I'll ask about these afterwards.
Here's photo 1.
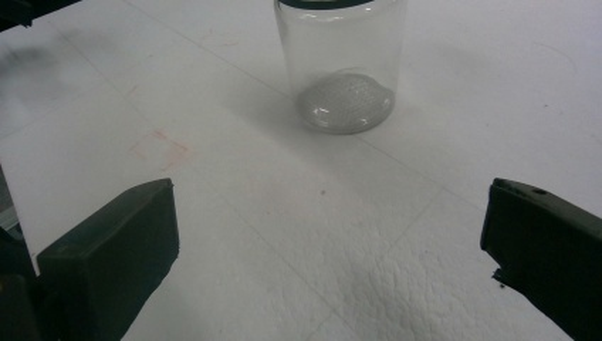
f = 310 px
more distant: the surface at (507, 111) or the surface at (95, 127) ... The surface at (95, 127).
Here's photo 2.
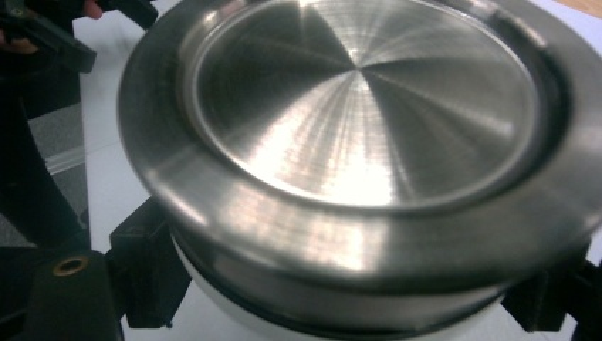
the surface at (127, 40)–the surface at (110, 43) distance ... 19 millimetres.
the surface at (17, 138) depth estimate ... 363 millimetres.
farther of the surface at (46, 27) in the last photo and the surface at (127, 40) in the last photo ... The surface at (127, 40) in the last photo.
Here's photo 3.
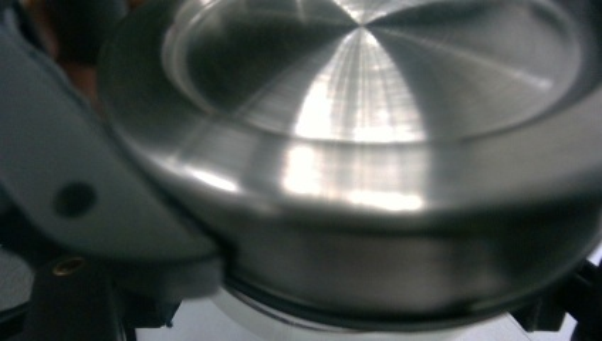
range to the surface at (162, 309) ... 73 millimetres.
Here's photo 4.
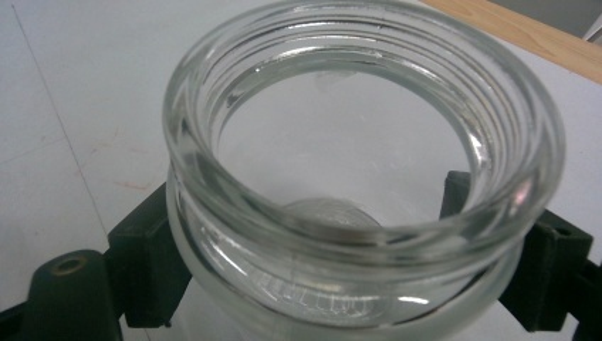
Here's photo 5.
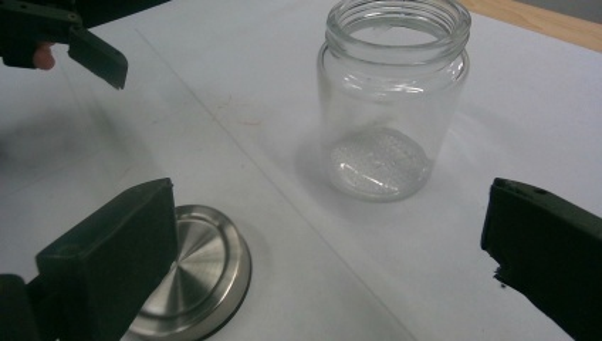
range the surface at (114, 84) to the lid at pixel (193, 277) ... 145 millimetres.
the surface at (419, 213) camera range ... 189 millimetres.
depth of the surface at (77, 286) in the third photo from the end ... 60 millimetres.
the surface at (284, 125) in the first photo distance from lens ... 228 millimetres.
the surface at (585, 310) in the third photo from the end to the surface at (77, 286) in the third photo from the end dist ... 106 millimetres.
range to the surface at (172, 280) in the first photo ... 168 millimetres.
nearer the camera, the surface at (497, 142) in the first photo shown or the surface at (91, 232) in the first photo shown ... The surface at (91, 232) in the first photo shown.
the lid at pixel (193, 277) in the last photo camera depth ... 157 millimetres.
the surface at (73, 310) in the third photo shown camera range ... 55 millimetres.
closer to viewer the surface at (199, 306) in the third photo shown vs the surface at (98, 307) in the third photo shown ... The surface at (98, 307) in the third photo shown.
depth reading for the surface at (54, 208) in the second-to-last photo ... 151 millimetres.
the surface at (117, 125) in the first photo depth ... 258 millimetres.
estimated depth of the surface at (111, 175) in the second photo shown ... 233 millimetres.
